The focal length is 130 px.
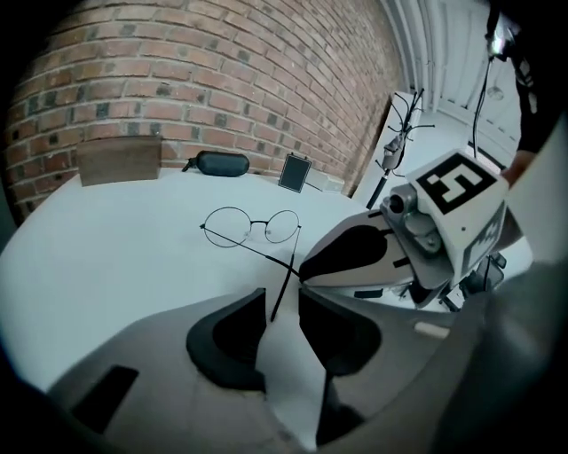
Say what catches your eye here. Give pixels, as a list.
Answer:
- black glasses case (220, 163)

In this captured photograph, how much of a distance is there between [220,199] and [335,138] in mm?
826

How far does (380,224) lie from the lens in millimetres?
121

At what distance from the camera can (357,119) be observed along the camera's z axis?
2.471ft

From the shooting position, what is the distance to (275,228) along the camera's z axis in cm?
23.8

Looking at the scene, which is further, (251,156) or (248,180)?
(251,156)

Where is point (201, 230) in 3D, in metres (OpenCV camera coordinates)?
(-0.115, 0.008, 0.171)

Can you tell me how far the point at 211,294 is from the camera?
10.8 centimetres

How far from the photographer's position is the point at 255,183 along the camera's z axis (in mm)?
415

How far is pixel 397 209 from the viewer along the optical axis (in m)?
0.102

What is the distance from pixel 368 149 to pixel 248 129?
51.06 inches

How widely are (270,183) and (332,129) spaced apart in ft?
1.871

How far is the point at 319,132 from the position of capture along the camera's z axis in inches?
24.81

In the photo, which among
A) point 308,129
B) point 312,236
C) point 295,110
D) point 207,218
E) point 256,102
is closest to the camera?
point 207,218

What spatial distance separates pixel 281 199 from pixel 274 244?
19.3cm

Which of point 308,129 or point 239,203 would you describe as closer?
point 239,203

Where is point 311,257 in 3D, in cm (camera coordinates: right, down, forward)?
(2.9, 3.6, 14.0)

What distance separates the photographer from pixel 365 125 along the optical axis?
2.812 feet
